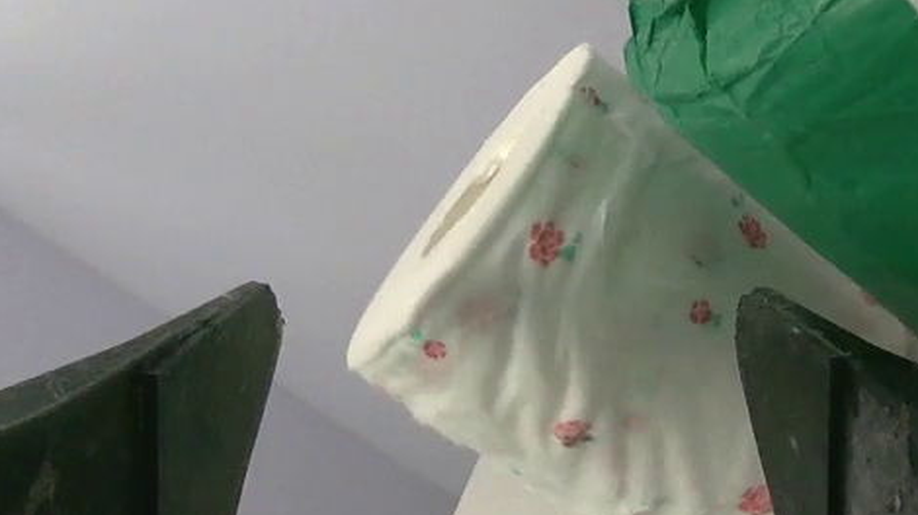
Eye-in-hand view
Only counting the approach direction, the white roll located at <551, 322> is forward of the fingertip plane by 0.2 in.
